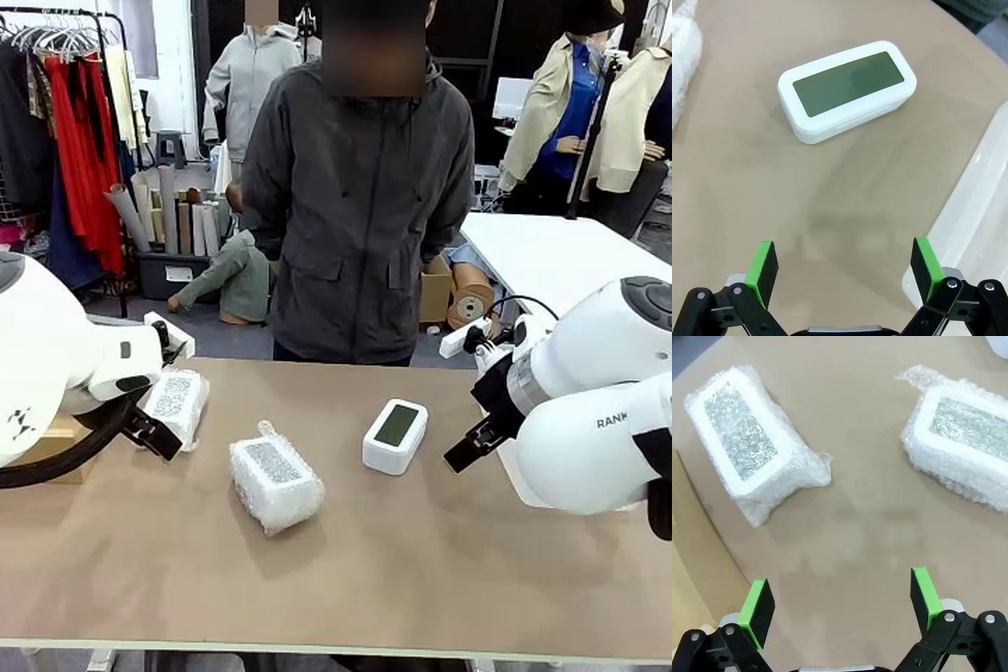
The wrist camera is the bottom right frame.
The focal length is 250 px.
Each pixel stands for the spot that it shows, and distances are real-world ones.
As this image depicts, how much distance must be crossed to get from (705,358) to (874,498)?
1.092 ft

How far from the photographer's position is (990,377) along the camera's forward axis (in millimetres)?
243

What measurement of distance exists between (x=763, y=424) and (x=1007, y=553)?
27.2 cm

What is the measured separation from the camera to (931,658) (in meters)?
0.072

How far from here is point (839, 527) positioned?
0.818 ft

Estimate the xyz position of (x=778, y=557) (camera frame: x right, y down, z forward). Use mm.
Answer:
(-64, 56, 255)

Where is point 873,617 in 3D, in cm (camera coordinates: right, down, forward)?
(3.4, 11.3, 23.4)

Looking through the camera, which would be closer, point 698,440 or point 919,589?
point 919,589

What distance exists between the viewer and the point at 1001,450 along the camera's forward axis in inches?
6.84

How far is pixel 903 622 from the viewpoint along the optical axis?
0.751 feet

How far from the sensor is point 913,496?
242mm

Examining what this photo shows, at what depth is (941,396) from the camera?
0.198 metres

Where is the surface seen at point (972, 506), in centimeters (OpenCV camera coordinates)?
(13.3, 0.2, 23.2)

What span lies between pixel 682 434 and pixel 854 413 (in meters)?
0.236

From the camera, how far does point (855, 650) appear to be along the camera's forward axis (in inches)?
9.14

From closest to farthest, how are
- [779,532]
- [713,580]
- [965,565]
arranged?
[713,580], [965,565], [779,532]

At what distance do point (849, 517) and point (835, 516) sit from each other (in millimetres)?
14

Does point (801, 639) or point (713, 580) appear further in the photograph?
point (801, 639)

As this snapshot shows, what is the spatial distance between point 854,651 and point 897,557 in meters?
0.108

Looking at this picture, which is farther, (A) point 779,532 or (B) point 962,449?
(A) point 779,532

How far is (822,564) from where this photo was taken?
0.248m

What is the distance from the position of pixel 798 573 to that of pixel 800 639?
74 millimetres

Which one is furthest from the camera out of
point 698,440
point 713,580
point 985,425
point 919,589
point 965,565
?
point 698,440
